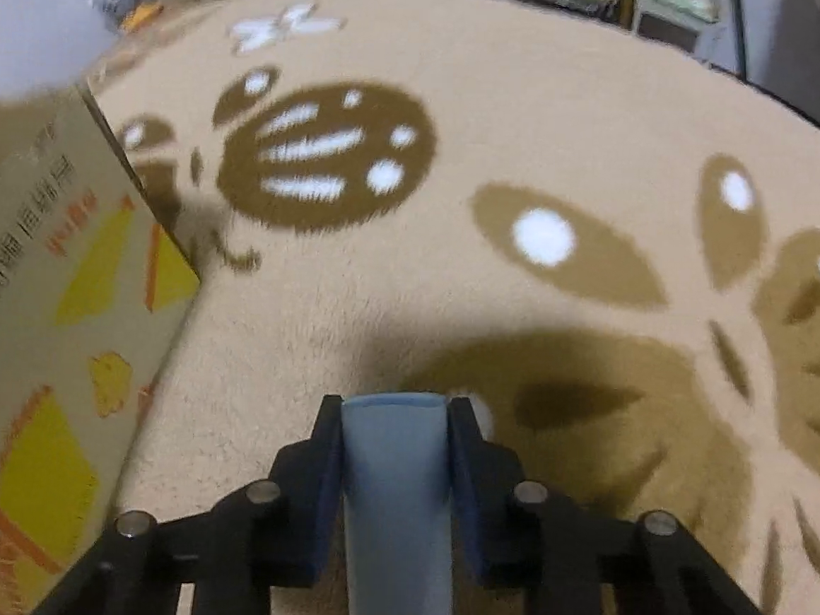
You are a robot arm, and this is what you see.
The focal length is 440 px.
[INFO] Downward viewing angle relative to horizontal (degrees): 62
